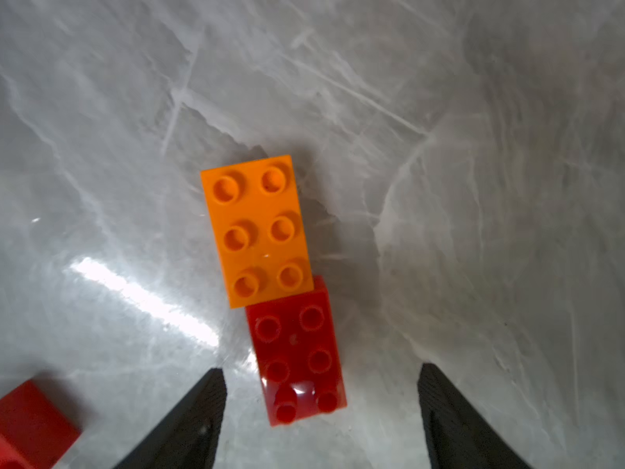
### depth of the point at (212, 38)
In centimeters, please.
10.3cm.

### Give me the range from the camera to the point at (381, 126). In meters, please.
0.113m.

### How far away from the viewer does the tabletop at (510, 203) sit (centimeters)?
12.3cm.

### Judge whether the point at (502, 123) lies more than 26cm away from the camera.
No.

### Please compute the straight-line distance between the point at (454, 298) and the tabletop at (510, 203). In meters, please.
0.049m.

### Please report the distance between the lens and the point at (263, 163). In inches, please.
3.6in.

